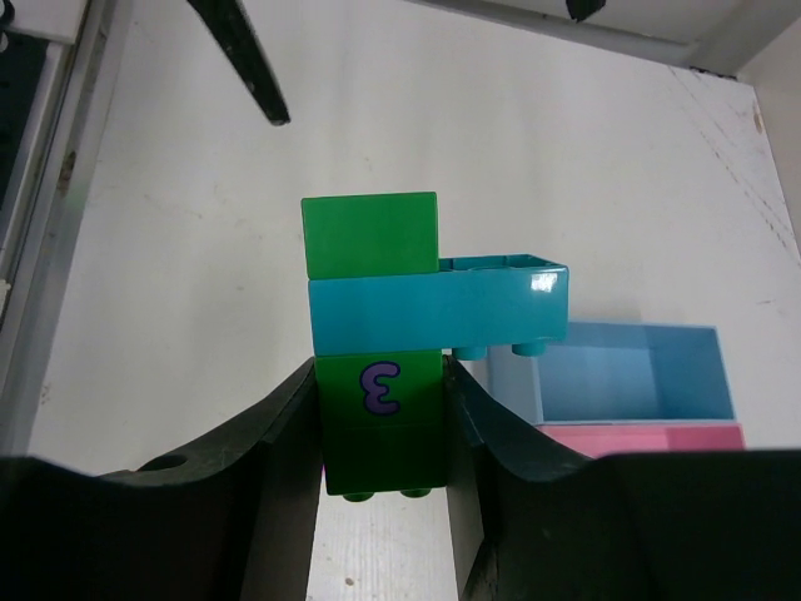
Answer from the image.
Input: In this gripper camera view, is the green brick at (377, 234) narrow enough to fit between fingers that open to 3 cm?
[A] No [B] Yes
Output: B
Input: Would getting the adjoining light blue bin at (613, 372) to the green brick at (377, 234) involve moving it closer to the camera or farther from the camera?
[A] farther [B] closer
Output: B
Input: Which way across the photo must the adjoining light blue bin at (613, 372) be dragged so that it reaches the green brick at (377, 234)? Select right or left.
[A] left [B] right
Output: A
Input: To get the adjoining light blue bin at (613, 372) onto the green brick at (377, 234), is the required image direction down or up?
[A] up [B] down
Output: A
